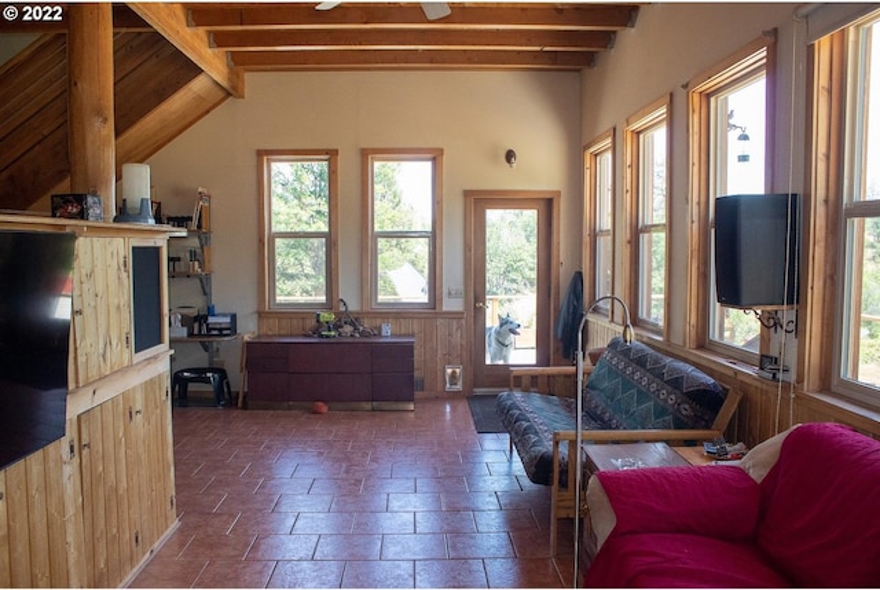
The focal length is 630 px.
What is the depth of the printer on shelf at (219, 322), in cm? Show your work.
Edges: (205, 324), (237, 324)
True size ≈ 30.7 cm
Size in pixels = 237 - 205 = 32 px
Distance = focal length · true size / size in pixels = 630 · 30.7 / 32 = 604.4 cm
